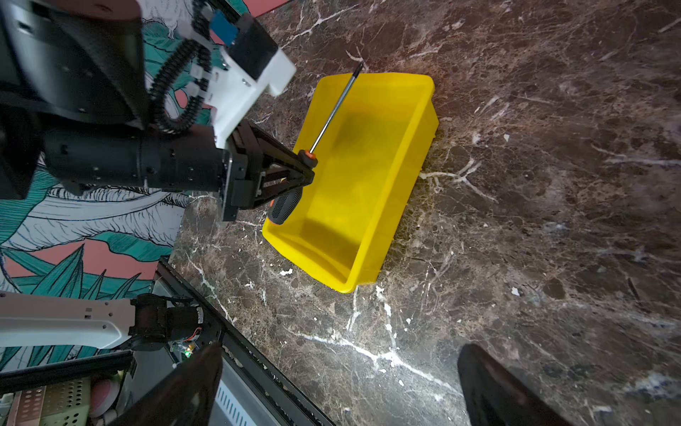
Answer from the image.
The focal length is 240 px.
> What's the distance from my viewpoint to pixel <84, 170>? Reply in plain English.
Pixel <84, 170> lies at roughly 16.6cm from the camera.
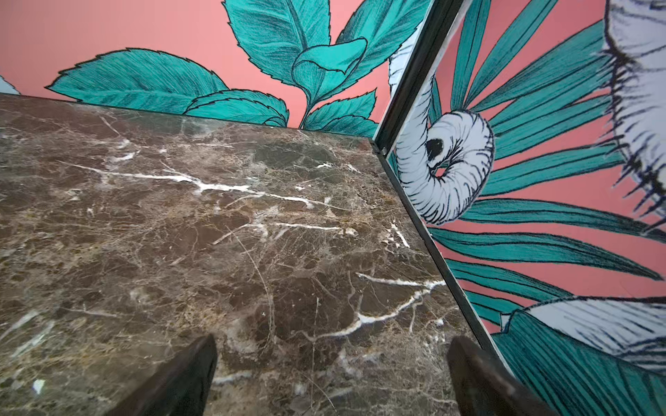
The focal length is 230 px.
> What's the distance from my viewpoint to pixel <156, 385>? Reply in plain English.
Pixel <156, 385> lies at roughly 6.8cm from the camera.
